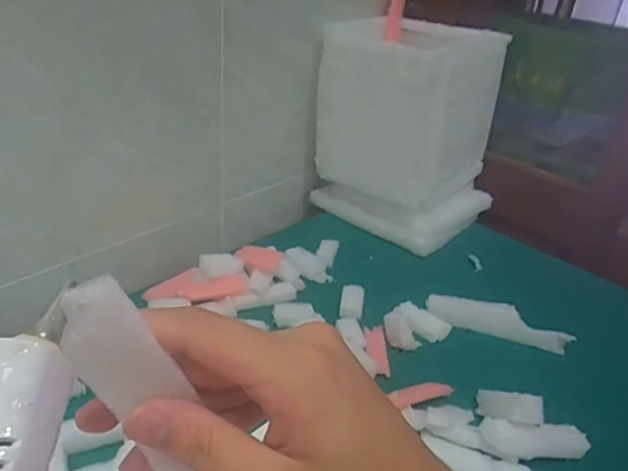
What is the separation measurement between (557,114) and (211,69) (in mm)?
604

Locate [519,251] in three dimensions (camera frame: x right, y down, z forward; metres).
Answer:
(0.333, 0.027, 0.884)

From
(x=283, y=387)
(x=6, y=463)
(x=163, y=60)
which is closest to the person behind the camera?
(x=6, y=463)

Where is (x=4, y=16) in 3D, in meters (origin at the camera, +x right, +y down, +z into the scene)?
(-0.285, -0.202, 0.506)

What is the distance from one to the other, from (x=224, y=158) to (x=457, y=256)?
38.8 centimetres

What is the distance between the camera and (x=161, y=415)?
187mm

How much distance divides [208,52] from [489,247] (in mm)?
508

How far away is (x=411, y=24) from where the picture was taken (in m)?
0.95

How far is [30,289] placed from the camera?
2.082 ft

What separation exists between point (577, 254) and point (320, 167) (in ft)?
1.48

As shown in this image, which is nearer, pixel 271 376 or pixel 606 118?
pixel 271 376

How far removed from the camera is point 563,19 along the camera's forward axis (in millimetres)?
951

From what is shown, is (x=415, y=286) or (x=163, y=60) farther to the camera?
(x=415, y=286)

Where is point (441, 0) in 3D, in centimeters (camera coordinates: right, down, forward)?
(21.3, -39.3, 91.9)

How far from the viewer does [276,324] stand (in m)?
0.67

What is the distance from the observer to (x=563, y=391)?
638 millimetres

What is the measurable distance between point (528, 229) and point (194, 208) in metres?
0.58

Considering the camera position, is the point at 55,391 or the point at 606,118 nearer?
the point at 55,391

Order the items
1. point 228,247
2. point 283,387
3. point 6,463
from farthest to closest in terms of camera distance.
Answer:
point 228,247 → point 283,387 → point 6,463

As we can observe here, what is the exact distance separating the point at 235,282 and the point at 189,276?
0.06 m

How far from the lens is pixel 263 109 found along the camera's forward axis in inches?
32.38

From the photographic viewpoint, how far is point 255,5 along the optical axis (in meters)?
0.75

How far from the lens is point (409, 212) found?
841mm
